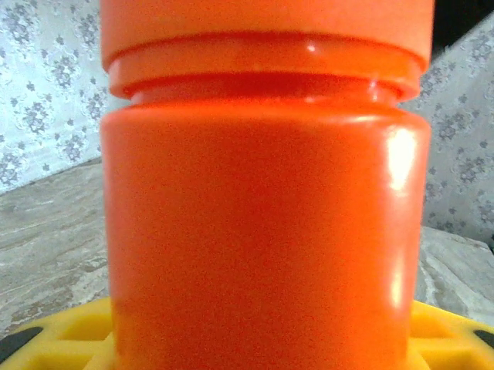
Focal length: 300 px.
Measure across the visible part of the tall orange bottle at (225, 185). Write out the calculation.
True span ≈ 5.5 cm
Endpoints: (105, 185), (423, 185)
Apparent span = 423 - 105 = 318 px
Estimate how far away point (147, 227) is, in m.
0.047
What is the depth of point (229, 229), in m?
0.045
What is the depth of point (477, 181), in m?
0.527
